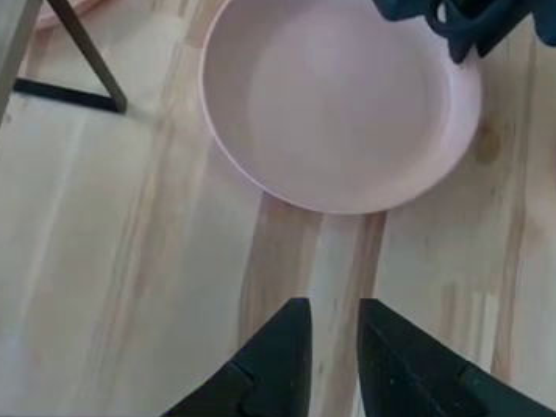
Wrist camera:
what is distance of the point at (131, 97) to the camera
approx. 37.4 cm
Taking depth into account, what's the distance between the point at (366, 44) and the point at (206, 331)?
approx. 24.2 cm
Between the point at (192, 164) and the point at (330, 114), how far is it?
approx. 10.6 cm
From the viewpoint of this shot, is the point at (366, 44) under 60 cm away?
yes
Looking at this photo, what's the depth of the point at (206, 331)?
approx. 33.4 cm
What is the depth value of the point at (461, 338)?
approx. 33.6 cm
